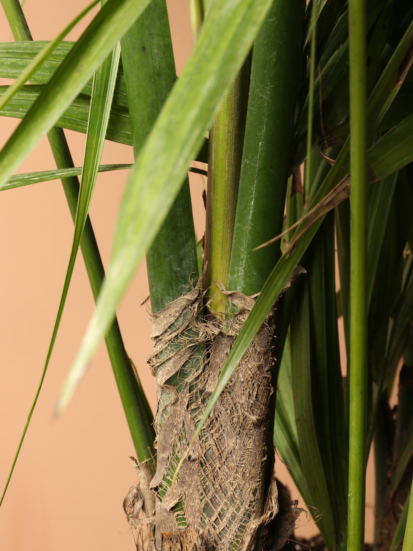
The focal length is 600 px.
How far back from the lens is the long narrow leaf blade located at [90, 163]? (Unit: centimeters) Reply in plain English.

The long narrow leaf blade located at [90, 163] sits about 29.1 cm away.

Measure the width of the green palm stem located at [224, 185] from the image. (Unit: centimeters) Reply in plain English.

It measures about 1.6 cm.

